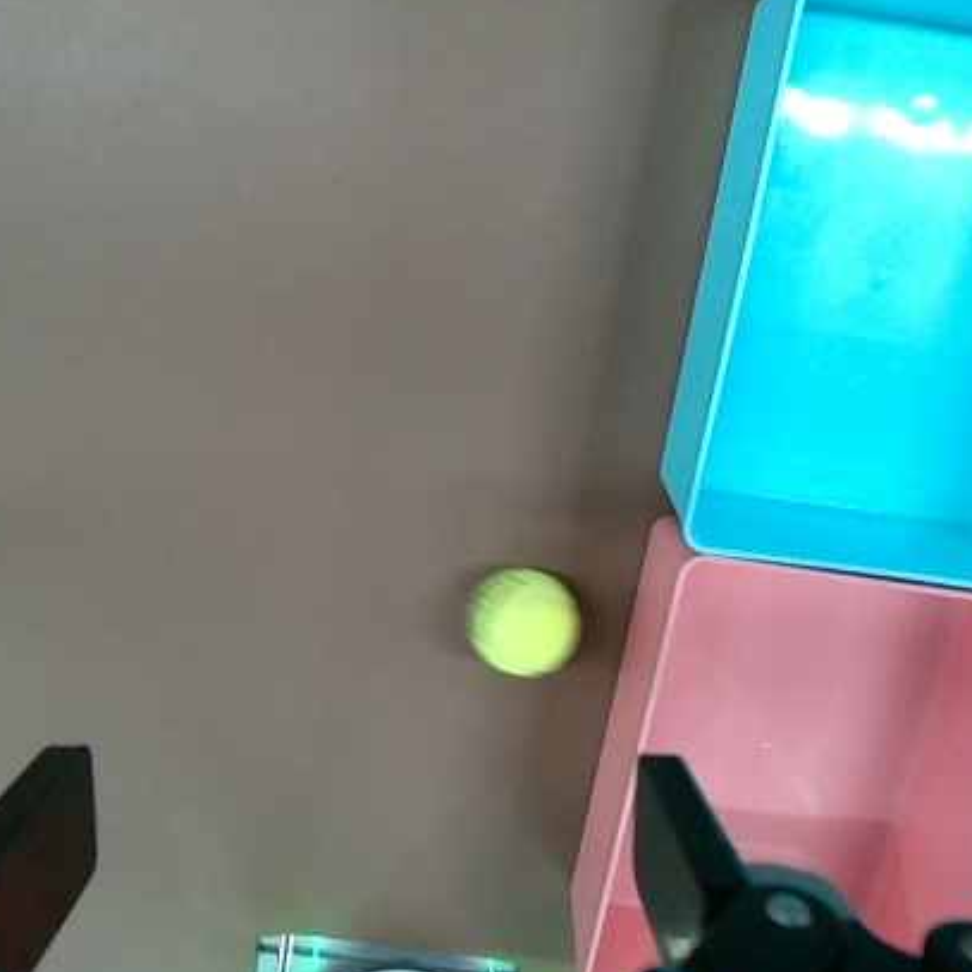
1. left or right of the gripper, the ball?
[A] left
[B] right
B
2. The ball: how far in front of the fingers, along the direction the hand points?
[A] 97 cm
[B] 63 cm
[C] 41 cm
C
